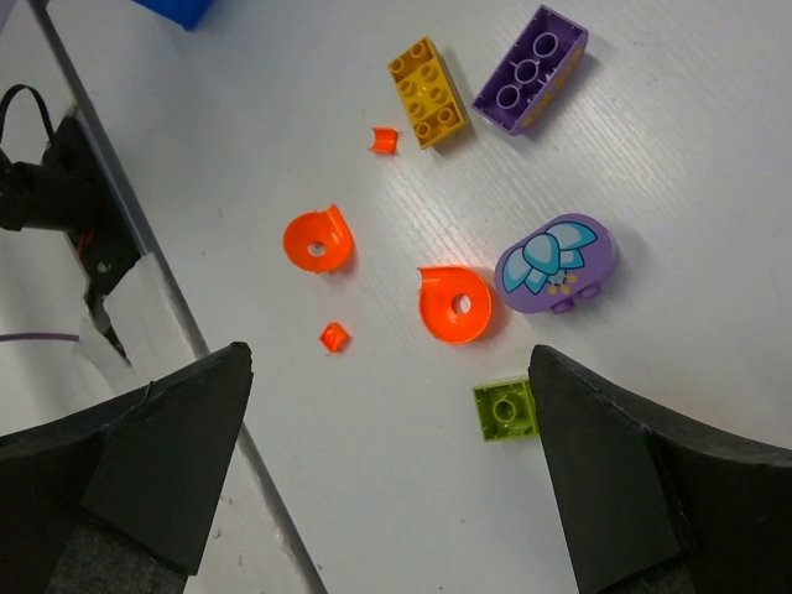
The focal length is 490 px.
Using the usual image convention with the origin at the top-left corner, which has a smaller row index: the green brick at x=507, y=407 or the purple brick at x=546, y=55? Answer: the purple brick
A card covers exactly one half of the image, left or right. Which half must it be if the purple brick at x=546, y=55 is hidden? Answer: right
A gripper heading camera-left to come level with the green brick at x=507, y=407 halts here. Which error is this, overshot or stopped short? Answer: overshot
